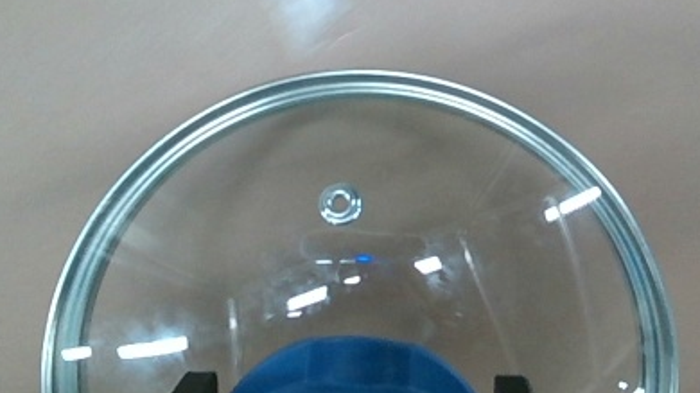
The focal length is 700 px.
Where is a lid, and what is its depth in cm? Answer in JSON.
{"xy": [379, 205], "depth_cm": 26.4}
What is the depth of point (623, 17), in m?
0.27
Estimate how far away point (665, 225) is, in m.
0.28
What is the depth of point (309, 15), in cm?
26.0
